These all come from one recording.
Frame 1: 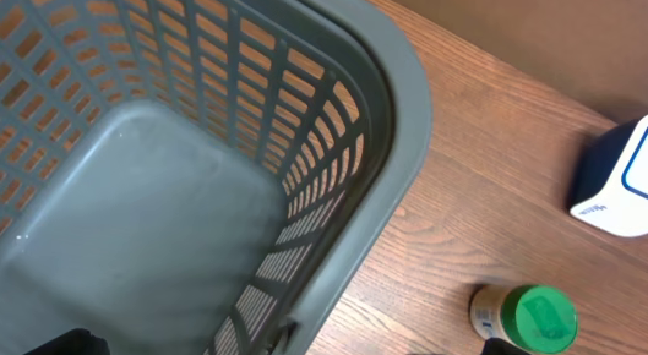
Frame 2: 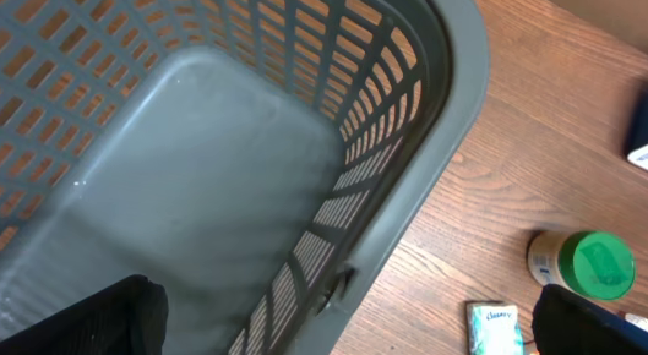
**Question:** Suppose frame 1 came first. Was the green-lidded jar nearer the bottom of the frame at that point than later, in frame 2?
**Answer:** yes

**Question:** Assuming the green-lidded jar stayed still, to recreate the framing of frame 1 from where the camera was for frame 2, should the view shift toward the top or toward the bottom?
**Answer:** toward the top

